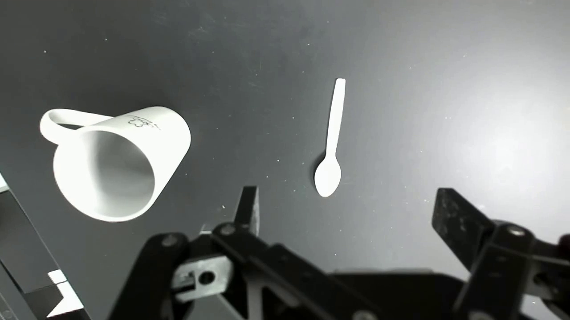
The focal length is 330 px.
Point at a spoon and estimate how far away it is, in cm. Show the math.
Position in the image: (327, 174)
Edge pixels: (323, 196), (345, 90)
Size in pixels = sqrt((345 - 323)^2 + (196 - 90)^2) = 108 px
Real size ≈ 13.3 cm
Depth = focal length * real size / size in pixels = 330 * 13.3 / 108 = 40.6 cm
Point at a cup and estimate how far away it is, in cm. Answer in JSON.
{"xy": [117, 158], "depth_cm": 34.4}
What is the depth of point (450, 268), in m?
0.46
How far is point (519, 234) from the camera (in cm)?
11.3
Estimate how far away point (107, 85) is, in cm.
36.7
